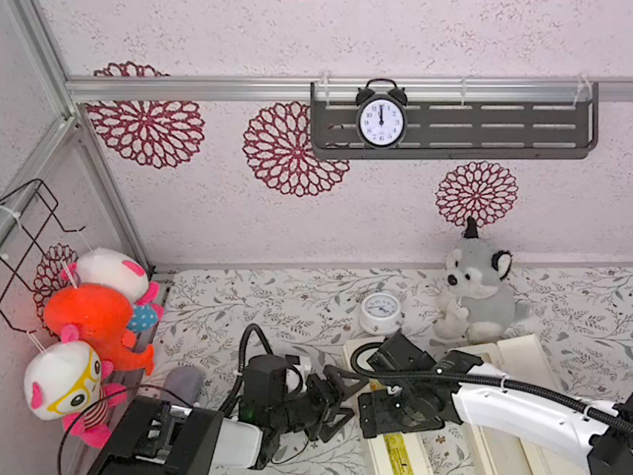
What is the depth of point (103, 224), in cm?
112.6
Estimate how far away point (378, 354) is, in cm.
73.4
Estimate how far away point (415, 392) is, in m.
0.69
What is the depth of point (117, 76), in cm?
93.9
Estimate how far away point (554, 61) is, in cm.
93.4
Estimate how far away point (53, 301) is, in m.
0.92
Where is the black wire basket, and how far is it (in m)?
(14, 225), 0.794 m
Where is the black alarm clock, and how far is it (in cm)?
(380, 113), 91.1 cm
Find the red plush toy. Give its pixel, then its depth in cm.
(99, 314), 89.0 cm
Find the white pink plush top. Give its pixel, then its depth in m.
(114, 269), 0.965 m
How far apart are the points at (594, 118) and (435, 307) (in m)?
0.46
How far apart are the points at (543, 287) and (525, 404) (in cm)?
67.6
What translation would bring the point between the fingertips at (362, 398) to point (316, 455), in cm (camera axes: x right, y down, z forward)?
-8.0, 9.8, 0.1
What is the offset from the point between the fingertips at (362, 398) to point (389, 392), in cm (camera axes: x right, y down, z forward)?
4.6, -2.7, -12.5
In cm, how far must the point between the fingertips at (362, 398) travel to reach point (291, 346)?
22.8
